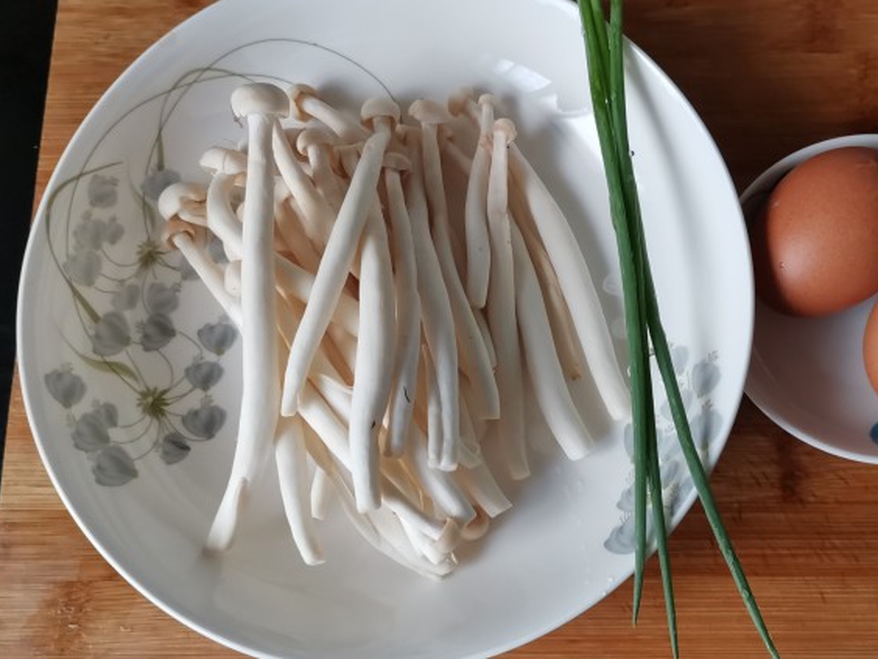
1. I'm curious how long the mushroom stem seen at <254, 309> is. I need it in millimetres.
137 millimetres
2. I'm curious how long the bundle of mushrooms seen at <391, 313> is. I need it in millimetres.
152 millimetres
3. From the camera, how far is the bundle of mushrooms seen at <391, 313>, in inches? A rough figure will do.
14 inches
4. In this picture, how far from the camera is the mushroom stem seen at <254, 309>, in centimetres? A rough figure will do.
36 centimetres
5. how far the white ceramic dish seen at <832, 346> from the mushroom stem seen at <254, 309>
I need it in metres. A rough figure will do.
0.18 metres
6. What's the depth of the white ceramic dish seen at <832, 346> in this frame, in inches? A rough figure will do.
16 inches
